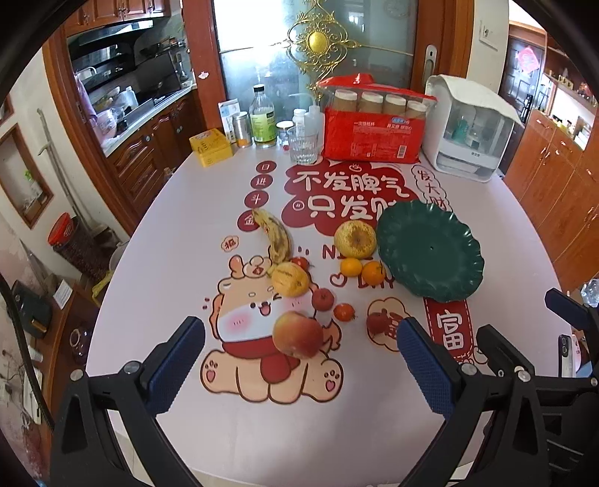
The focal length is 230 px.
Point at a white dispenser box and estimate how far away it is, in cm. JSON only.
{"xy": [471, 131], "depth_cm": 43.8}
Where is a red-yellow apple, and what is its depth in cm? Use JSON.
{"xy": [297, 334], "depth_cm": 26.9}
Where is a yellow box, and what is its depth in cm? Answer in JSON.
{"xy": [210, 146], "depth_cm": 59.2}
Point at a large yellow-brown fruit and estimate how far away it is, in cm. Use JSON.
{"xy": [355, 239], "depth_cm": 36.3}
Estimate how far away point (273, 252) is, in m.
0.39
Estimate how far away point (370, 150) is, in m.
0.55
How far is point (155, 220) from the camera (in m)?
0.49
